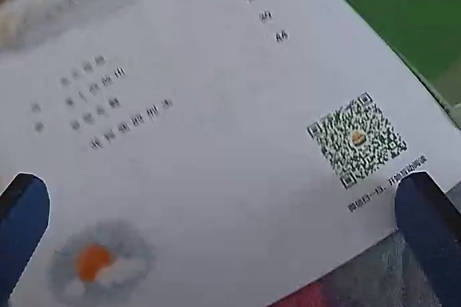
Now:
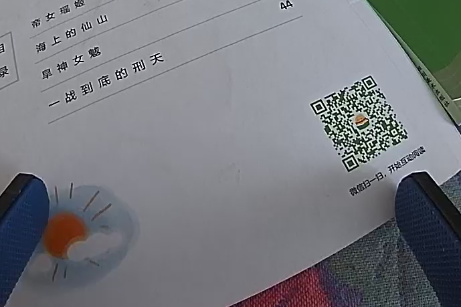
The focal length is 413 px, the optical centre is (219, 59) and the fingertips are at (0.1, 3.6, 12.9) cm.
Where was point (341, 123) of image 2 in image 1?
[338, 143]
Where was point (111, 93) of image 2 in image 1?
[130, 137]
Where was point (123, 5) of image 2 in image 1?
[136, 57]
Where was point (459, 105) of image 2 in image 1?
out of view
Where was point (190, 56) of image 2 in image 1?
[196, 97]
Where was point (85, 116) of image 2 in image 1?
[109, 160]
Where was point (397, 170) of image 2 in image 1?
[397, 183]
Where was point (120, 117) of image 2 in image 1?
[139, 158]
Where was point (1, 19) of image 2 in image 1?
[35, 80]
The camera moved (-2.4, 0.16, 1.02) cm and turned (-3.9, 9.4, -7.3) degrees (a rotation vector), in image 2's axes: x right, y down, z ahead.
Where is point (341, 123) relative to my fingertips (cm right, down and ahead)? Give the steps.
Same point in image 1: (338, 143)
Lens distortion: small
Without the rotation = (338, 143) rotated by (3.9, -9.4, 7.3) degrees = (257, 122)
Shift in x = 257 - 341 = -84 px
Pixels from centre = 257 - 219 = 38 px
Depth = (focal length × move right - pixels from centre × move ahead) / shift = (413 × (-2.4) - 38 × 1.02) / (-84) = (-991.2 - 38.76) / (-84) = -1029.96 / (-84) = 12.3 cm
Right of the camera ≈ 3.8 cm
Down from the camera ≈ 2.0 cm
From the fingertips = (right, down, depth) - fingertips = (3.8, 2.0, 12.3) - (0.1, 3.6, 12.9) = (3.7, -1.6, -0.6) cm
Between the fingers? maybe
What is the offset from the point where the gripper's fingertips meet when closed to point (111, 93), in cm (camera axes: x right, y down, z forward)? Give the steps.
Same point in image 1: (130, 137)
Lens distortion: small
Without the rotation = (130, 137) rotated by (3.9, -9.4, 7.3) degrees = (49, 95)
Shift in x = 49 - 111 = -62 px
Pixels from centre = 49 - 219 = -170 px
Depth = (focal length × move right - pixels from centre × move ahead) / shift = (413 × (-2.4) - (-170) × 1.02) / (-62) = (-991.2 - (-173.4)) / (-62) = -817.8 / (-62) = 13.2 cm
Right of the camera = (x - centre x) × depth / focal length = (111 - 219) × 13.2 / 413 = -3.5 cm
Down from the camera = (y - centre y) × depth / focal length = (93 - 59) × 13.2 / 413 = 1.1 cm
From the fingertips = (right, down, depth) - fingertips = (-3.5, 1.1, 13.2) - (0.1, 3.6, 12.9) = (-3.6, -2.5, 0.3) cm
Between the fingers? no
